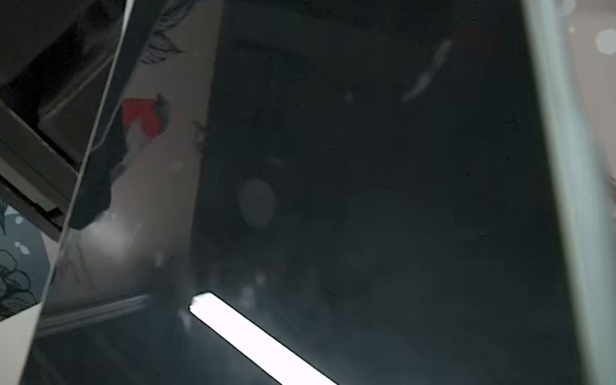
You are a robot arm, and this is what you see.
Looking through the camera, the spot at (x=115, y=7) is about 12.6 centimetres away.
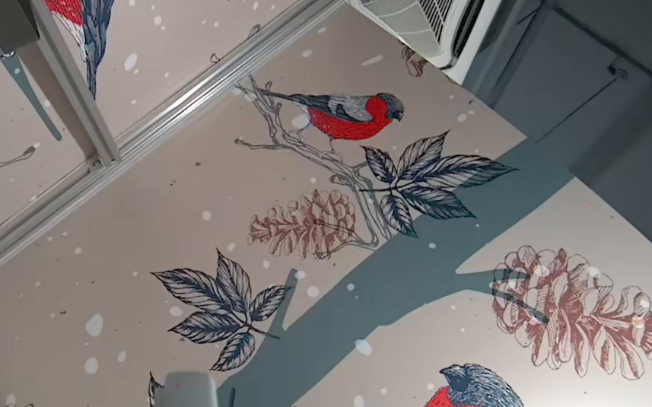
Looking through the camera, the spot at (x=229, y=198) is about 85.6 centimetres away.
